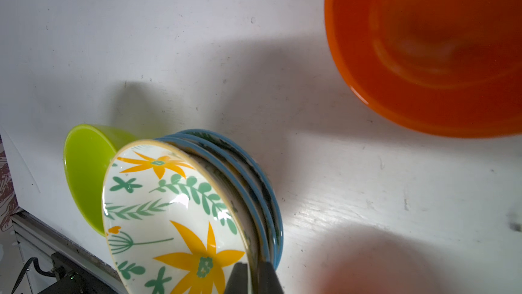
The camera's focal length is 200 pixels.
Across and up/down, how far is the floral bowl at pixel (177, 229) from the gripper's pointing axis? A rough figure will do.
Left by 6 cm, down by 3 cm.
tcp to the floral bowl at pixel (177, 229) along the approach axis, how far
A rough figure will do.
About 6 cm.
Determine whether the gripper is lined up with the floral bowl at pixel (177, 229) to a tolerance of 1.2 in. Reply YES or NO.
NO
